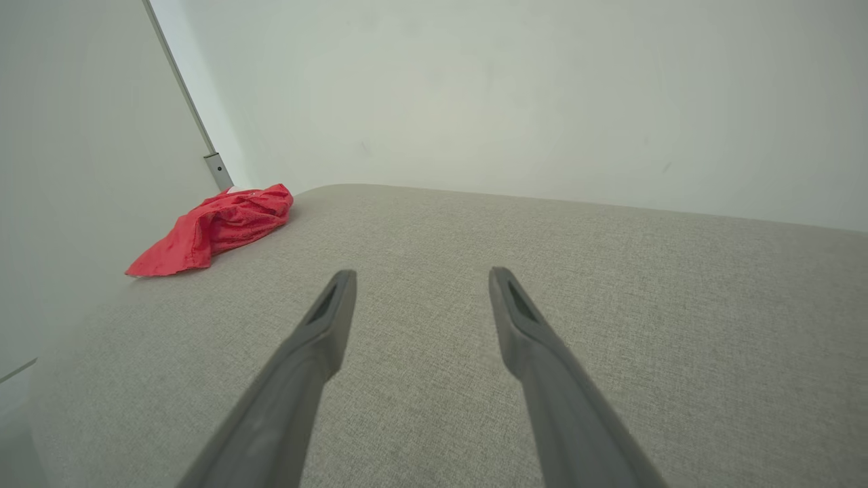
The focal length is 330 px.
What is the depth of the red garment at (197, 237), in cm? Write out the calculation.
Physical size ~ 23.1 cm
Edges: (129, 275), (287, 189)
Size in pixels = sqrt((287 - 129)**2 + (275 - 189)**2) = 180 px
Distance from the camera = focal length * physical size / size in pixels = 330 * 23.1 / 180 = 42.4 cm
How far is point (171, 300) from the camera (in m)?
0.349
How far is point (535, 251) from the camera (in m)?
0.295
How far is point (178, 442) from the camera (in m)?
0.210
